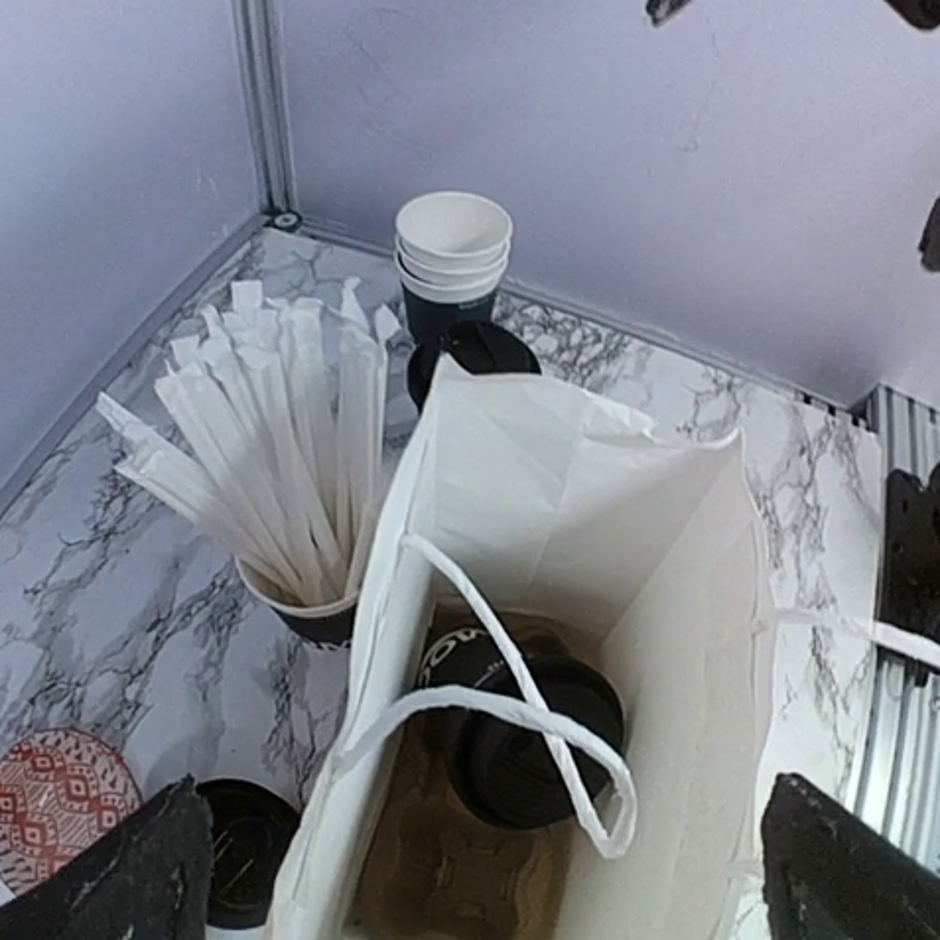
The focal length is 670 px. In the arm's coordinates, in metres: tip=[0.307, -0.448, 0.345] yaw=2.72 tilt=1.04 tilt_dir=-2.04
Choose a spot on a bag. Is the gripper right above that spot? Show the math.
Bag: pixel (538, 491)
Going straight down, the gripper lands at: (445, 871)
Error right in the image ~ 0.032 m
Error up in the image ~ 0.143 m
Image right, in the arm's axes = (cos(yaw), sin(yaw)) = (cos(2.72), sin(2.72)) = (-0.912, 0.409)
Image up, in the arm's axes = (-sin(yaw), cos(yaw)) = (-0.409, -0.912)
Move = error right * image right + error up * image up = 0.032 * (-0.912, 0.409) + 0.143 * (-0.409, -0.912) = (-0.088, -0.117) m
New position = tip + move = (0.307, -0.448) + (-0.088, -0.117) = (0.219, -0.565) m
Length of the move = sqrt((-0.088)**2 + (-0.117)**2) = 0.146 m
Lined up (within 0.02 m)? 0.146 >= 0.02, so no
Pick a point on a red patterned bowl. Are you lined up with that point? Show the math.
Red patterned bowl: pixel (62, 787)
Going straight down, the gripper lands at: (445, 871)
Error right in the image ~ -0.256 m
Error up in the image ~ 0.026 m
Image right, in the arm's axes = (cos(yaw), sin(yaw)) = (cos(2.72), sin(2.72)) = (-0.912, 0.409)
Image up, in the arm's axes = (-sin(yaw), cos(yaw)) = (-0.409, -0.912)
Move = error right * image right + error up * image up = -0.256 * (-0.912, 0.409) + 0.026 * (-0.409, -0.912) = (0.223, -0.128) m
New position = tip + move = (0.307, -0.448) + (0.223, -0.128) = (0.530, -0.576) m
Length of the move = sqrt(0.223**2 + (-0.128)**2) = 0.257 m
Lined up (within 0.02 m)? 0.257 >= 0.02, so no
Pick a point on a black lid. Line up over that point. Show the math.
Black lid: pixel (255, 822)
Going straight down, the gripper lands at: (445, 871)
Error right in the image ~ -0.111 m
Error up in the image ~ 0.021 m
Image right, in the arm's axes = (cos(yaw), sin(yaw)) = (cos(2.72), sin(2.72)) = (-0.912, 0.409)
Image up, in the arm's axes = (-sin(yaw), cos(yaw)) = (-0.409, -0.912)
Move = error right * image right + error up * image up = -0.111 * (-0.912, 0.409) + 0.021 * (-0.409, -0.912) = (0.093, -0.065) m
New position = tip + move = (0.307, -0.448) + (0.093, -0.065) = (0.400, -0.513) m
Length of the move = sqrt(0.093**2 + (-0.065)**2) = 0.113 m
Lined up to begin with (within 0.02 m)? 0.113 >= 0.02, so no
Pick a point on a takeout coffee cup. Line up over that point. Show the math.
Takeout coffee cup: pixel (324, 625)
Going straight down, the gripper lands at: (445, 871)
Error right in the image ~ -0.073 m
Error up in the image ~ 0.137 m
Image right, in the arm's axes = (cos(yaw), sin(yaw)) = (cos(2.72), sin(2.72)) = (-0.912, 0.409)
Image up, in the arm's axes = (-sin(yaw), cos(yaw)) = (-0.409, -0.912)
Move = error right * image right + error up * image up = -0.073 * (-0.912, 0.409) + 0.137 * (-0.409, -0.912) = (0.011, -0.155) m
New position = tip + move = (0.307, -0.448) + (0.011, -0.155) = (0.318, -0.603) m
Length of the move = sqrt(0.011**2 + (-0.155)**2) = 0.155 m
Lined up to begin with (within 0.02 m)? 0.155 >= 0.02, so no
